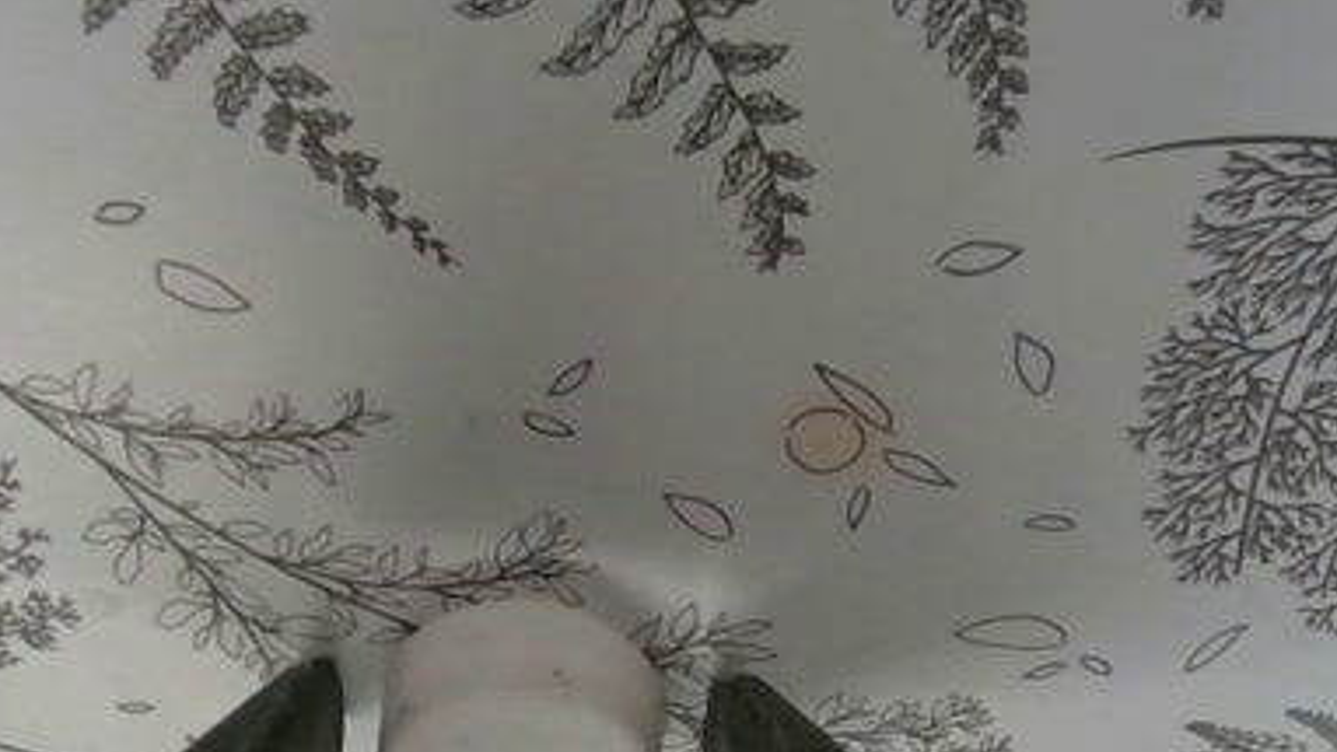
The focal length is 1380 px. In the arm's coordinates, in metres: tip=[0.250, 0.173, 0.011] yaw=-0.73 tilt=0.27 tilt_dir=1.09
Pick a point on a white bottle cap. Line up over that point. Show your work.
White bottle cap: pixel (519, 718)
Going straight down, the gripper lands at: (515, 699)
Gap right in the picture ≈ 0.002 m
Gap up in the picture ≈ 0.006 m
Picture right, in the arm's axes = (cos(yaw), sin(yaw)) = (cos(-0.73), sin(-0.73)) = (0.745, -0.667)
Picture up, in the arm's axes = (-sin(yaw), cos(yaw)) = (0.667, 0.745)
Move = gap right × picture right + gap up × picture up = 0.002 × (0.745, -0.667) + 0.006 × (0.667, 0.745) = (0.005, 0.003) m
Goal = tip + move = (0.250, 0.173) + (0.005, 0.003) = (0.255, 0.176) m
Length of the move = √(0.005² + 0.003²) = 0.006 m
Lined up before the move (within 0.02 m)? 0.006 < 0.02, so yes
